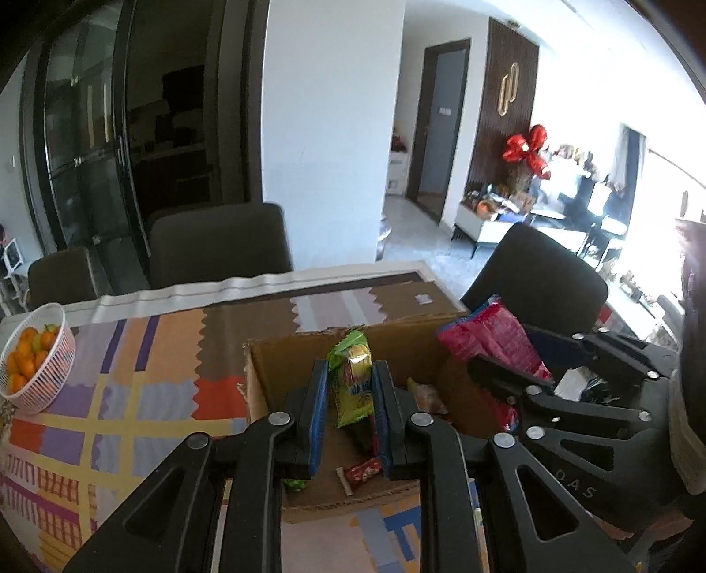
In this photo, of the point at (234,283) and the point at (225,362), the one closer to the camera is the point at (225,362).
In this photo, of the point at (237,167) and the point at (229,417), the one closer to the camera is the point at (229,417).
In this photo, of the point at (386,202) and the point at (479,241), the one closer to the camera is the point at (479,241).
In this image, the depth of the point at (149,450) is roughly 24 cm.
